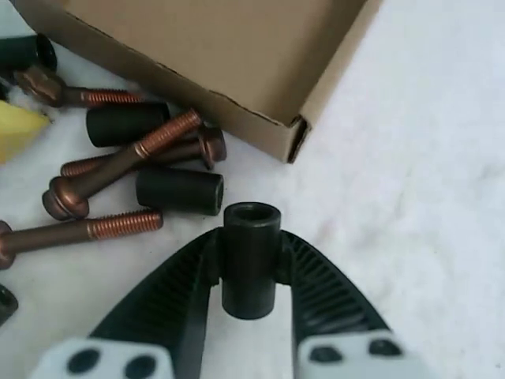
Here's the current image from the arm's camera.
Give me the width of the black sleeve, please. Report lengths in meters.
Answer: 0.019 m
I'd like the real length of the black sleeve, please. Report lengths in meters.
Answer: 0.042 m
